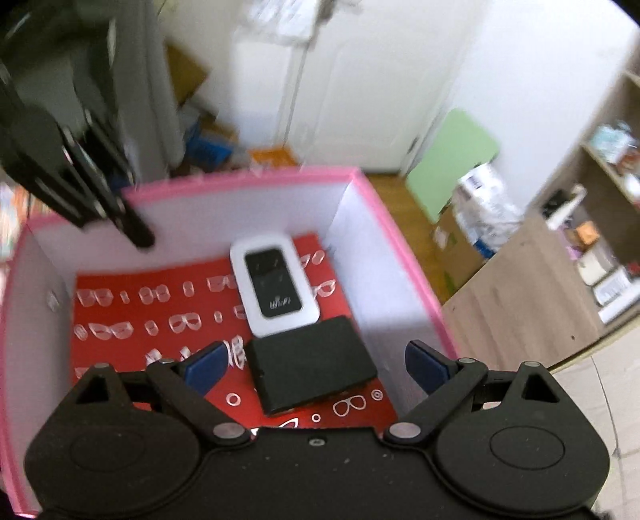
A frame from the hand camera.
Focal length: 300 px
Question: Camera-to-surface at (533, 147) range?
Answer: 90.0 centimetres

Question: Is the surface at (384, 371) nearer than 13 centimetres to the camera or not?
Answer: no

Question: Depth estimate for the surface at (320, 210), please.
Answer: 28.1 centimetres

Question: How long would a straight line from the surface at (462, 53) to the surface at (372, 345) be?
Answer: 146.7 centimetres

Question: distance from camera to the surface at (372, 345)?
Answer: 25.0 centimetres

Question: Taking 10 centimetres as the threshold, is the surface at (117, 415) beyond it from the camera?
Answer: no

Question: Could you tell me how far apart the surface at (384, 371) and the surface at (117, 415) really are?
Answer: 21.6 centimetres

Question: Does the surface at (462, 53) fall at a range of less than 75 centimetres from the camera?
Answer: no

